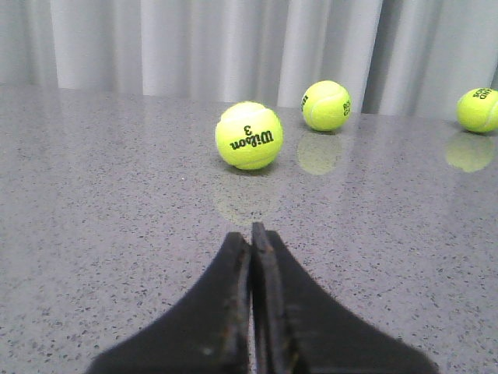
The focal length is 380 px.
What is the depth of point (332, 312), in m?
0.07
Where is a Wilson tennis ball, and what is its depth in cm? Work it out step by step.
Pixel: (478, 105)
Edge pixels: (477, 88), (477, 132)
Apparent size = 132 - 88 = 44 px
Real size ≈ 6.4 cm
Depth = focal length * real size / apparent size = 380 * 6.4 / 44 = 55.3 cm
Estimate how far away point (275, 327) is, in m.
0.07
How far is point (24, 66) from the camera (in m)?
0.64
